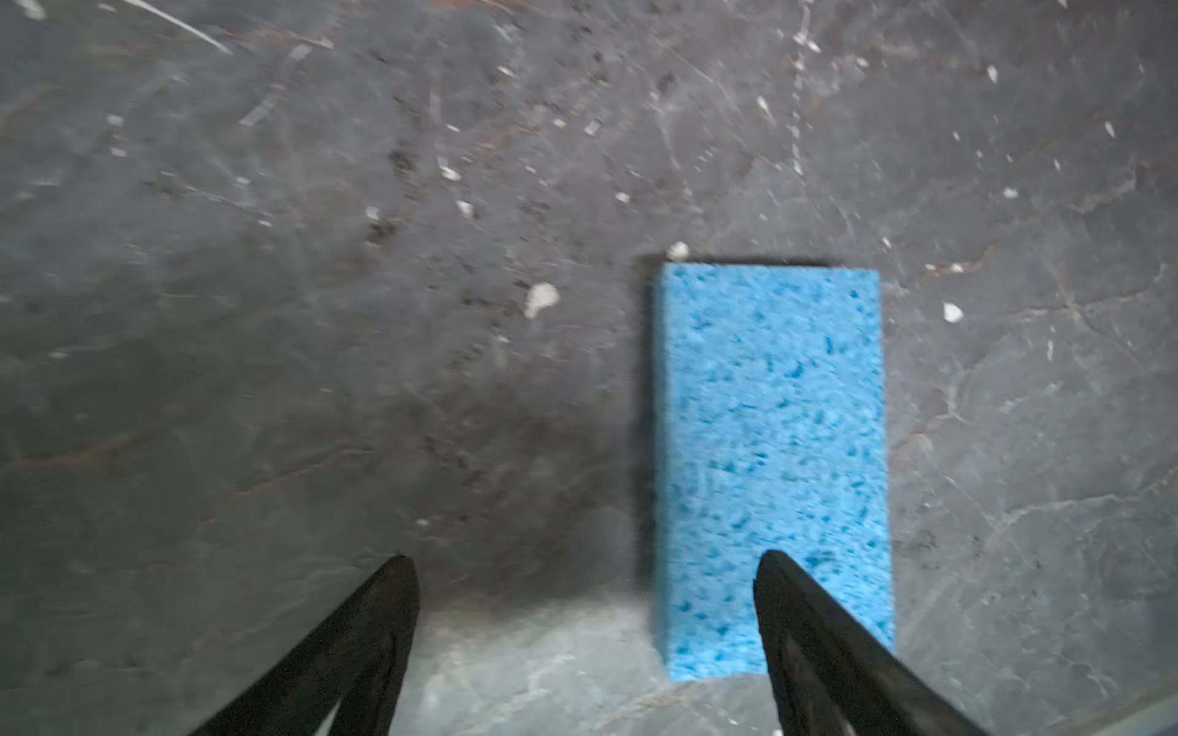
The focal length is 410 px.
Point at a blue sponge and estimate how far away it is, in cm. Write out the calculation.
Position in the image: (770, 356)
Opposite edges: (658, 473), (885, 463)
Apparent span = √((885 − 658)² + (473 − 463)²) = 227 px
True span ≈ 7.6 cm
Distance from the camera = focal length × true span / apparent span = 410 × 7.6 / 227 = 13.7 cm
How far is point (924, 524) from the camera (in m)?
0.153
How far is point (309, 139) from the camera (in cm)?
13.7
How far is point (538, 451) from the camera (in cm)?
13.8
